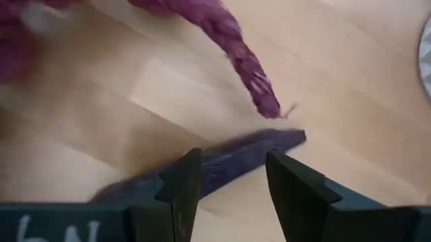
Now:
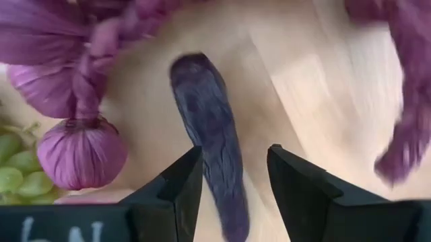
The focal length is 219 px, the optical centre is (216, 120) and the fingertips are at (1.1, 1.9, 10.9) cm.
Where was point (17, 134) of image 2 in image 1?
out of view
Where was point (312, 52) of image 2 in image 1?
[147, 58]
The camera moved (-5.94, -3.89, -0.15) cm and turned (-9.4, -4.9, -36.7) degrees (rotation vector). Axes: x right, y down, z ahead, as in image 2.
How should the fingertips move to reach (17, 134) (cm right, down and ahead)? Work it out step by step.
Match in image 1: out of view, so can't triangulate
Depth ≈ 16.3 cm
Right of the camera = (x − centre x) × depth / focal length = (17 − 216) × 16.3 / 219 = -14.8 cm
Down from the camera = (y − centre y) × depth / focal length = (134 − 120) × 16.3 / 219 = 1.0 cm
From the fingertips = (right, down, depth) − fingertips = (-14.8, 1.0, 16.3) − (1.1, 1.9, 10.9) = (-15.9, -0.9, 5.4) cm
Would closing now pinch that exact spot? no
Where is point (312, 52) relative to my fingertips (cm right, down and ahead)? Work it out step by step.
Match in image 1: (147, 58)
Lens distortion: small
With the camera's turn undone = (147, 58) rotated by (9.4, 4.9, 36.7) degrees = (226, -5)
Shift in x = 226 − 312 = -86 px
Pixels from centre = 226 − 216 = 10 px
Depth = (focal length × move right − pixels from centre × move ahead) / shift = (219 × (-5.94) − 10 × (-0.15)) / (-86) = (-1300.86 − (-1.5)) / (-86) = -1299.36 / (-86) = 15.1 cm
Right of the camera = (x − centre x) × depth / focal length = (312 − 216) × 15.1 / 219 = 6.6 cm
Down from the camera = (y − centre y) × depth / focal length = (52 − 120) × 15.1 / 219 = -4.7 cm
From the fingertips = (right, down, depth) − fingertips = (6.6, -4.7, 15.1) − (1.1, 1.9, 10.9) = (5.5, -6.6, 4.2) cm
Would closing now pinch that exact spot? no
